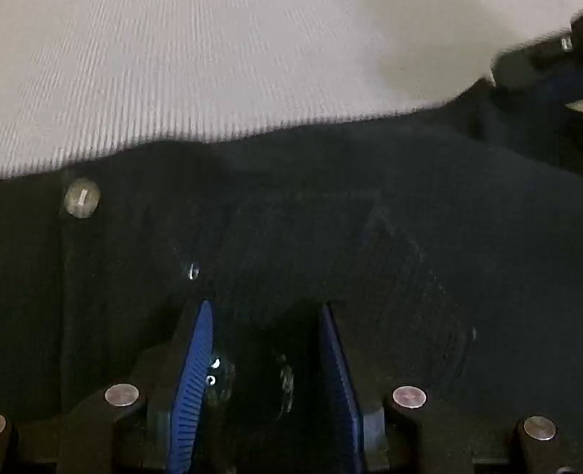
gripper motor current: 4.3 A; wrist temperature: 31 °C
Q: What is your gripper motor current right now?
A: 4.3 A
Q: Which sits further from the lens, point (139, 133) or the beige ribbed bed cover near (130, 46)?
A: The beige ribbed bed cover near (130, 46).
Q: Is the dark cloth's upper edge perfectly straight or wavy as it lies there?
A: Its upper edge is wavy, rising towards the right.
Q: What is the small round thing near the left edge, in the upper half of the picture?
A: It looks like a metal button or stud on the dark cloth.
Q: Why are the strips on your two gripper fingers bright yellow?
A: They aren't yellow; the strips on the fingers are blue.
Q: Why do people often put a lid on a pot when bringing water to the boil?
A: A lid keeps the heat in, so the water boils sooner.
